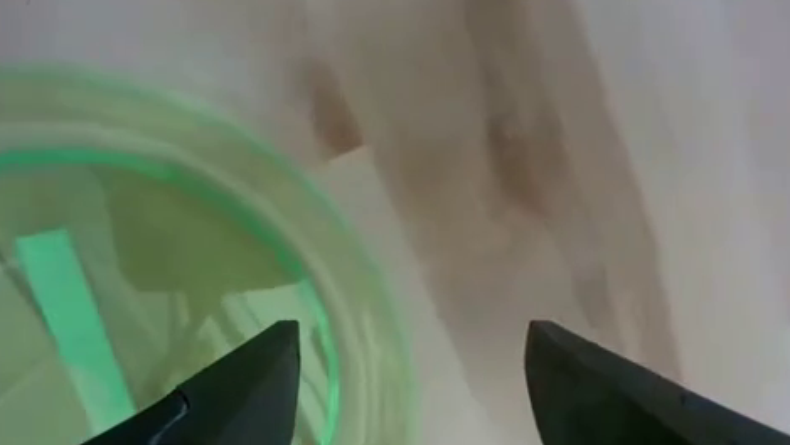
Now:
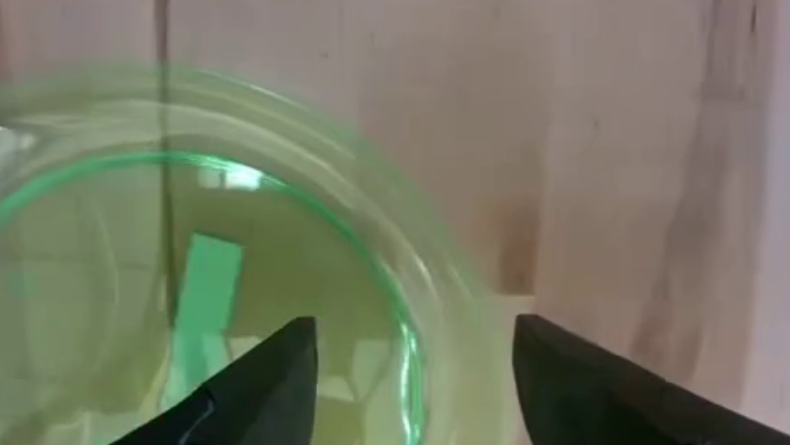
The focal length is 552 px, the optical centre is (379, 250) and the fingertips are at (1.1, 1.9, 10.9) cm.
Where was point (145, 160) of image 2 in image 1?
out of view
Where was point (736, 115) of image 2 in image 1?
out of view
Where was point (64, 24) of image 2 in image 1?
out of view
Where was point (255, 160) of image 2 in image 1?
[33, 146]
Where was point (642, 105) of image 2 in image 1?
out of view
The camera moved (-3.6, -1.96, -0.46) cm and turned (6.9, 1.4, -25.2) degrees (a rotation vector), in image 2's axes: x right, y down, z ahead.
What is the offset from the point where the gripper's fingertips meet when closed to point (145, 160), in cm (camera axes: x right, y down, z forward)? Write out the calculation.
In image 1: out of view, so can't triangulate
Estimated depth: about 12.3 cm
Right of the camera = (x - centre x) * depth / focal length = (145 - 379) * 12.3 / 552 = -5.2 cm
Down from the camera = (y - centre y) * depth / focal length = (160 - 250) * 12.3 / 552 = -2.0 cm
Offset = (right, down, depth) - fingertips = (-5.2, -2.0, 12.3) - (1.1, 1.9, 10.9) = (-6.3, -3.9, 1.4) cm
Would the fingertips close on that exact spot? no
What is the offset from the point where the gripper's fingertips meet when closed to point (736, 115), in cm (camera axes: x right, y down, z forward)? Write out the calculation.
In image 1: out of view, so can't triangulate
Estimated depth: about 12.5 cm
Right of the camera = (x - centre x) * depth / focal length = (736 - 379) * 12.5 / 552 = 8.1 cm
Down from the camera = (y - centre y) * depth / focal length = (115 - 250) * 12.5 / 552 = -3.1 cm
Offset = (right, down, depth) - fingertips = (8.1, -3.1, 12.5) - (1.1, 1.9, 10.9) = (7.0, -5.0, 1.6) cm
Would the fingertips close on that exact spot? no
